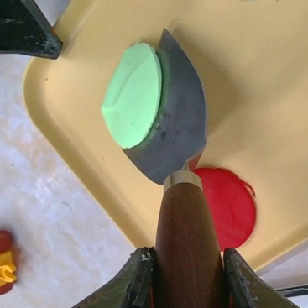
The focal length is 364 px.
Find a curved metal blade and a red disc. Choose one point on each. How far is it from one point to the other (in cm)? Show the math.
Curved metal blade: at (181, 109), depth: about 21.7 cm
Red disc: at (233, 205), depth: about 25.3 cm
Difference across the image: about 6.7 cm
Depth difference = 25.3 - 21.7 = 3.6 cm
Distance = sqrt(difference across the image^2 + depth difference^2) = sqrt(6.7^2 + 3.6^2) = 7.6 cm
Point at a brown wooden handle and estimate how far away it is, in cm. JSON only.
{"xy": [186, 222], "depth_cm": 13.6}
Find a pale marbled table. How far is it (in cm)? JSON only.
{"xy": [21, 168], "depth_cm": 33.2}
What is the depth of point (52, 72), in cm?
28.3
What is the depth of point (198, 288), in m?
0.115
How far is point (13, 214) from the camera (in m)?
0.353
